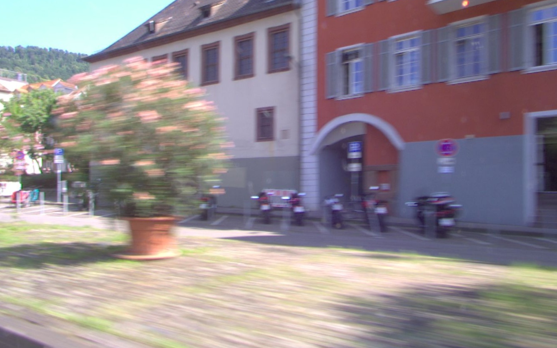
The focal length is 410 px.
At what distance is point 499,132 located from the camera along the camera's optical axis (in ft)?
47.1

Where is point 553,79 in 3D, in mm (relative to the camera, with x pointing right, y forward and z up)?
(9412, 13355, 3115)

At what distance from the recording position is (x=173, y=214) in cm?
662

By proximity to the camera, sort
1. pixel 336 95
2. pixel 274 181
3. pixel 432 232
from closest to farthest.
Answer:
1. pixel 432 232
2. pixel 336 95
3. pixel 274 181

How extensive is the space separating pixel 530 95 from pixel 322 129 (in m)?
8.96

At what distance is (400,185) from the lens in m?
16.8

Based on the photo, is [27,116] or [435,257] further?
[27,116]

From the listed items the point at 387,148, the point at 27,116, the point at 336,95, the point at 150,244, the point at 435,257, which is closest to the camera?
the point at 150,244

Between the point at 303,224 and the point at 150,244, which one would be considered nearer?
the point at 150,244

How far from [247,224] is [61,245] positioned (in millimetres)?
7988

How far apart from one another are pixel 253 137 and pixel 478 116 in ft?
37.3

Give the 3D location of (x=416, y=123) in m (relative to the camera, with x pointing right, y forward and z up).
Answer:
(5.67, 16.41, 2.00)

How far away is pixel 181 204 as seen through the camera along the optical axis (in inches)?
231

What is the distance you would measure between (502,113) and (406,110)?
3729 mm

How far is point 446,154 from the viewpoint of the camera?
13.6 meters

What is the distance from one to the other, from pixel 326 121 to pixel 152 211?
14.4 meters

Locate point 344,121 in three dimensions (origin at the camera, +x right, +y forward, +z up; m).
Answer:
(3.06, 18.80, 2.33)

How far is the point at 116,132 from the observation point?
562 cm

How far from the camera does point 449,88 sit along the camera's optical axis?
15668 millimetres

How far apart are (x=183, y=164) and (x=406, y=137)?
42.0 ft

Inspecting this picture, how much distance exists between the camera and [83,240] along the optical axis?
787cm

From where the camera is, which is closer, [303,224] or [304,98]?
[303,224]

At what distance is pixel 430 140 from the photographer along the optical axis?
16.0 meters
